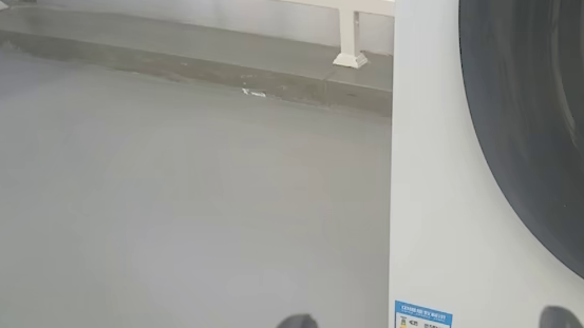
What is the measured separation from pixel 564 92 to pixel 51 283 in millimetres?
705

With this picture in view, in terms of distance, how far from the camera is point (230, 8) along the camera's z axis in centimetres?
138.3

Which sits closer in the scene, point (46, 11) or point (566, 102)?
point (566, 102)

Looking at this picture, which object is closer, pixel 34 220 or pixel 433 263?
pixel 433 263

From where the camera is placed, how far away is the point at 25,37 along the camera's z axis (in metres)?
1.469

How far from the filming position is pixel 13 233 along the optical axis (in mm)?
889

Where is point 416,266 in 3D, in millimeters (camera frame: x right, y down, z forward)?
(113, 95, 473)

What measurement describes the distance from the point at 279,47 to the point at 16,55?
64.7cm

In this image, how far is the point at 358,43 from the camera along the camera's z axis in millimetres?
1218

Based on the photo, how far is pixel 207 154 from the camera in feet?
3.424

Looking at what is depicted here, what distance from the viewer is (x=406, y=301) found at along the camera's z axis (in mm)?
501

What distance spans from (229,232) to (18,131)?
543 mm

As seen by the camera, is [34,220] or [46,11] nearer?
[34,220]

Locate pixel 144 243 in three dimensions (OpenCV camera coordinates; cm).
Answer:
(-20.9, 11.9, 84.2)

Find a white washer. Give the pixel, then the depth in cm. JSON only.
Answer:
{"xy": [445, 180], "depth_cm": 41.2}

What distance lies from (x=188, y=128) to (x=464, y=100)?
82.4 centimetres

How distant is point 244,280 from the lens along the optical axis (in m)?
0.747

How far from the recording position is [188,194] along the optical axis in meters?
0.939
